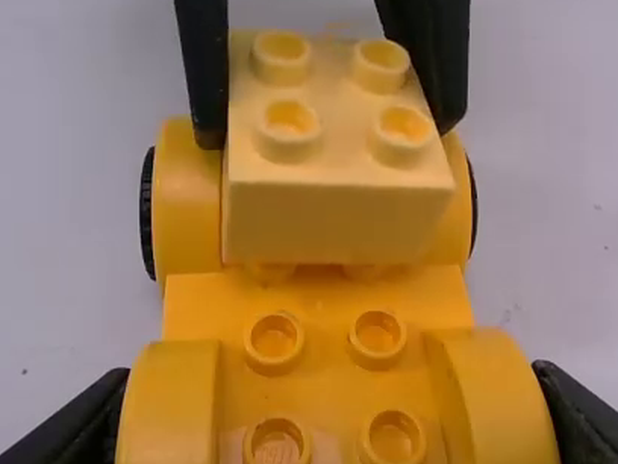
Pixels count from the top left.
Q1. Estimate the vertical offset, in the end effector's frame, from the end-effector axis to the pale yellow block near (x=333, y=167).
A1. 3.8 centimeters up

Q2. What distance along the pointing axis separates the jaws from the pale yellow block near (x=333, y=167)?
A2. 0.7 centimeters

